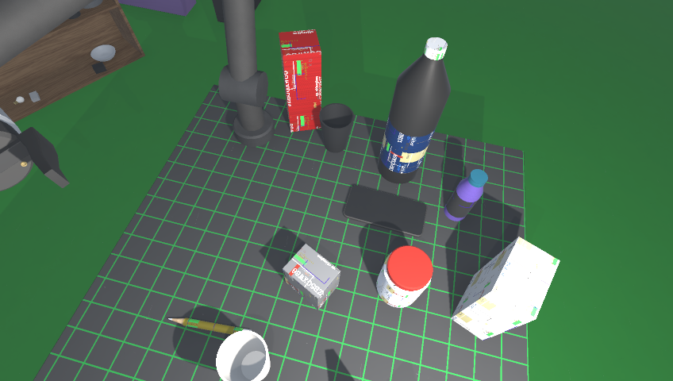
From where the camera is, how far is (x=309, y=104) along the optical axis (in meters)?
0.761

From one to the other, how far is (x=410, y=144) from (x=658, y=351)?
134.3cm

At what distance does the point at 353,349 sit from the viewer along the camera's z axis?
59.5 centimetres

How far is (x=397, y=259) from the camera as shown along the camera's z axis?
1.836 ft

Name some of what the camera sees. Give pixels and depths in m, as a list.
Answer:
- cup [336, 120]: 0.785 m
- box [311, 275]: 0.573 m
- jar [404, 276]: 0.546 m
- marker [208, 325]: 0.594 m

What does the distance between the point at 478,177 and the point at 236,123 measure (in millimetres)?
506

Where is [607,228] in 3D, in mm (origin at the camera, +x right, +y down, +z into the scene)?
(1134, 161, 1512)

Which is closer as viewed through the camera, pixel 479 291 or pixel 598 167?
pixel 479 291

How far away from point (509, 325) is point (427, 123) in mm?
331

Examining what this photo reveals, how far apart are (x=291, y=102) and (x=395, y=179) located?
26.8 cm

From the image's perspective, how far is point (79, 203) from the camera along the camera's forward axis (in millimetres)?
1479

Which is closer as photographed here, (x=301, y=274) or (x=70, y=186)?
(x=301, y=274)

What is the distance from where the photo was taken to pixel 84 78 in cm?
182.4

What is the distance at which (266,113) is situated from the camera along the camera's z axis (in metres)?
0.804

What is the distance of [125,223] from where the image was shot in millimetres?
1442

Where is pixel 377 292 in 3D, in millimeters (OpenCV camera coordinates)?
(73, 182, 645)

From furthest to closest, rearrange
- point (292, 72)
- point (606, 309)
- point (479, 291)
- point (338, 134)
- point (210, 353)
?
point (606, 309), point (338, 134), point (292, 72), point (210, 353), point (479, 291)

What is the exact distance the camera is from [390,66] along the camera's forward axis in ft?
6.484
